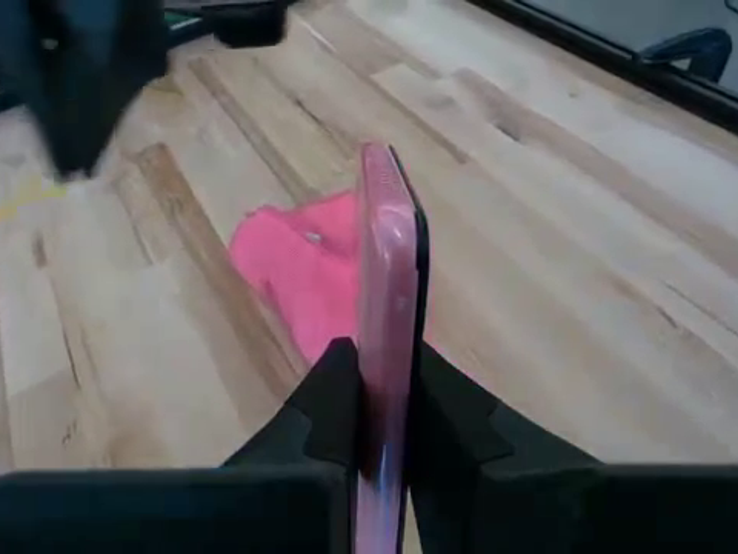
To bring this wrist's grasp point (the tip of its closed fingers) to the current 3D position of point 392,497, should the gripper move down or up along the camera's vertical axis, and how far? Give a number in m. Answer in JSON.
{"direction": "down", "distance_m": 0.019}

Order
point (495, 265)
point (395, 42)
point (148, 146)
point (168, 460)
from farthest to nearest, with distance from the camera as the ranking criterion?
point (395, 42)
point (148, 146)
point (495, 265)
point (168, 460)

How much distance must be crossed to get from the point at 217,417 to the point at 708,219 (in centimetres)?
36.8

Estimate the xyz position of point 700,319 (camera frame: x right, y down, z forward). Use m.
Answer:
(0.206, 0.026, 0.323)

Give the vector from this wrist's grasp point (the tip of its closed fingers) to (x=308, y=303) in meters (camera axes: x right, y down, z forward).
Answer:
(-0.041, -0.002, 0.201)

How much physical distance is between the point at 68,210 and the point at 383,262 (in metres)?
0.46

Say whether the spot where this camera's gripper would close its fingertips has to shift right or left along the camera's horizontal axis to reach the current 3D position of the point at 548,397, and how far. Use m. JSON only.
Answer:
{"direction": "right", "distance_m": 0.101}

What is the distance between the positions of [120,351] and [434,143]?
0.31 meters

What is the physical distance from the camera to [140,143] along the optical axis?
1.607ft

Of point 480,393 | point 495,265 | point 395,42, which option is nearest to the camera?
point 480,393

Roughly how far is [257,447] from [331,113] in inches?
18.71

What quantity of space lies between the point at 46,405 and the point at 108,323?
68mm

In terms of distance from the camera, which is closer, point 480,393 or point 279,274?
point 480,393

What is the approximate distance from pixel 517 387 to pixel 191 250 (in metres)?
0.26

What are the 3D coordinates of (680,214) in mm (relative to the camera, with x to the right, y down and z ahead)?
(226, -45, 378)

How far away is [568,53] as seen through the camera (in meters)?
0.53

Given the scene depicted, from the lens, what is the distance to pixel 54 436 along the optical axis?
29.9 centimetres

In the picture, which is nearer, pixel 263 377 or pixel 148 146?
pixel 263 377

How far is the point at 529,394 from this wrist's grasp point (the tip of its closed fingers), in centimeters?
21.6

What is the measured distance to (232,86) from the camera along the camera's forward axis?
0.55 meters

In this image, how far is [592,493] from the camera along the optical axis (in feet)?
0.13

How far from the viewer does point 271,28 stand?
224 mm

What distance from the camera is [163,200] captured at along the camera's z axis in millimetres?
433

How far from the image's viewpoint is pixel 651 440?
27.8cm

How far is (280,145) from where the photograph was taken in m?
0.47

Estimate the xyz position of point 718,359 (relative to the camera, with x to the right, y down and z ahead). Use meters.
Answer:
(0.205, 0.048, 0.306)

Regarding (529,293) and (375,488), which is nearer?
(375,488)
